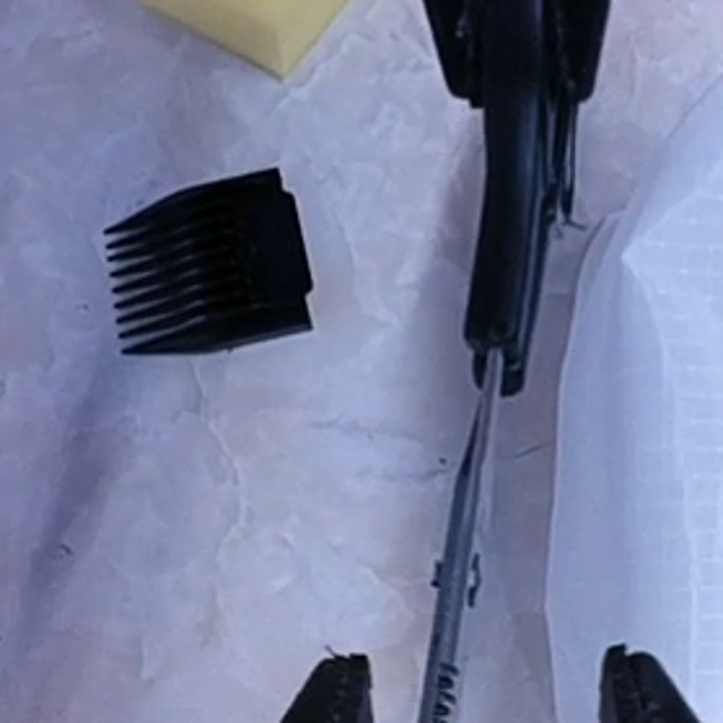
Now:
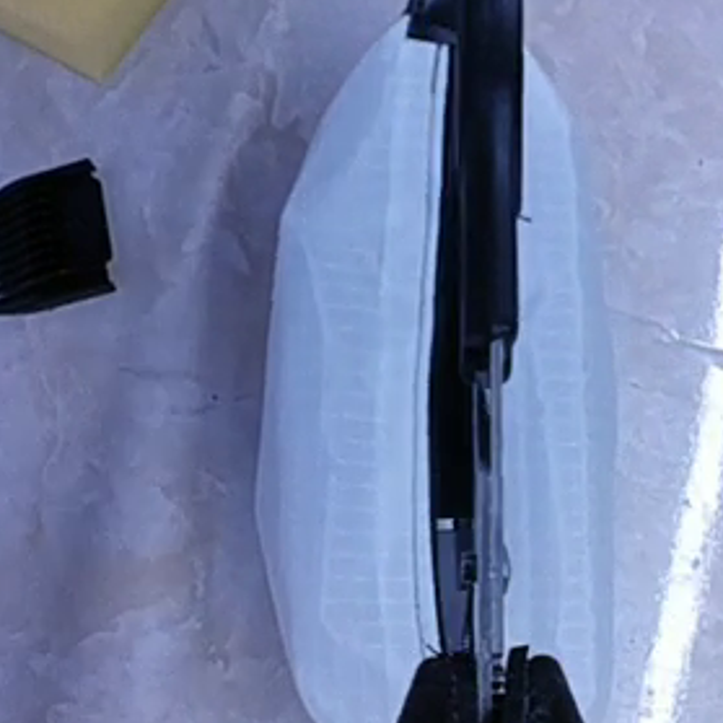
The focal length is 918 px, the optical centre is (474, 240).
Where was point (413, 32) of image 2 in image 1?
out of view
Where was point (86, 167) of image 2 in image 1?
[274, 178]
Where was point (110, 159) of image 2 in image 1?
[299, 169]
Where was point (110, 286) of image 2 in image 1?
[307, 324]
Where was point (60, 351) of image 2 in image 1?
[242, 400]
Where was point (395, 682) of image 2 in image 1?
out of view
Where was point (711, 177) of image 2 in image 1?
out of view
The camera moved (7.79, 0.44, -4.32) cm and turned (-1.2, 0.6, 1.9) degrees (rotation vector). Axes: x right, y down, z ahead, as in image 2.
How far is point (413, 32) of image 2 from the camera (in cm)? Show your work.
In image 1: out of view, so can't triangulate
Depth by eye ≈ 22.3 cm
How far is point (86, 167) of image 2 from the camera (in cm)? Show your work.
In image 1: (274, 178)
Lens distortion: too large to triangulate
Depth by eye ≈ 31.4 cm
